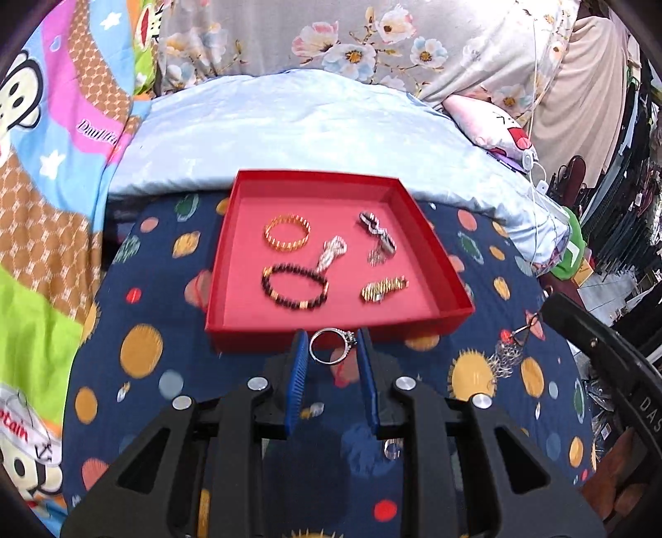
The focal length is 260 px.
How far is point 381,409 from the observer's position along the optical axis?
0.07 m

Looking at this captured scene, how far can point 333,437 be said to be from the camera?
6.94 inches

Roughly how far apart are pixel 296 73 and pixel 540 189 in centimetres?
100.3

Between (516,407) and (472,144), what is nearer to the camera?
(516,407)

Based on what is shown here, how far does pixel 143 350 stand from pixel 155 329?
26 millimetres

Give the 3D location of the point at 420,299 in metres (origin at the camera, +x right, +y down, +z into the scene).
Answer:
(0.105, 0.035, 0.284)

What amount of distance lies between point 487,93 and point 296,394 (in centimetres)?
135.7

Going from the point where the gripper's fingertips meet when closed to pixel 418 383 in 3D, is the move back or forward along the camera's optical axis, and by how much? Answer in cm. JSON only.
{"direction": "back", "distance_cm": 5.4}

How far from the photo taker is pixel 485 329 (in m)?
0.27

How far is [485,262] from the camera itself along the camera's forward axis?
0.35m

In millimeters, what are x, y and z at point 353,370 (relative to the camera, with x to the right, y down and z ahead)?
(21, 92, 219)

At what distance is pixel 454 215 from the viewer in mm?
418

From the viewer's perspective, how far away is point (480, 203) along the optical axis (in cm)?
43.7

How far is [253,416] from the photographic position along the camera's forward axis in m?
0.07

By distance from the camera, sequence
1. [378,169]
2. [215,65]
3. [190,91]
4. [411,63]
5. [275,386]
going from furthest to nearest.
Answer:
[411,63], [215,65], [190,91], [378,169], [275,386]

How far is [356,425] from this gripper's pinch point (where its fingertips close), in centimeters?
11.4

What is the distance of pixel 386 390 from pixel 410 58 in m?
1.21

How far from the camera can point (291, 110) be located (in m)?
0.57

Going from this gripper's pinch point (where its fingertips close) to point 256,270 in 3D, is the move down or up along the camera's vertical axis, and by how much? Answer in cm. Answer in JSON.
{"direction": "up", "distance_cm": 3.4}

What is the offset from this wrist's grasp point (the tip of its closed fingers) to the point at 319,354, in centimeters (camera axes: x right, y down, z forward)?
(-1.0, 4.3, 9.3)

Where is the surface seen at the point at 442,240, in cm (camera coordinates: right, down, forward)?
(17.4, -4.5, 36.5)

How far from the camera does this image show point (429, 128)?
0.76 metres

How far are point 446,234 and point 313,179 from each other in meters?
0.23

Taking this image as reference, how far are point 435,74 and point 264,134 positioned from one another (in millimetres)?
927

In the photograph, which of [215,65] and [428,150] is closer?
[428,150]

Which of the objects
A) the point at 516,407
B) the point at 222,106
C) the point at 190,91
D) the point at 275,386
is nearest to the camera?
the point at 275,386

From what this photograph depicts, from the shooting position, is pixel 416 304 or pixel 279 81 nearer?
pixel 416 304
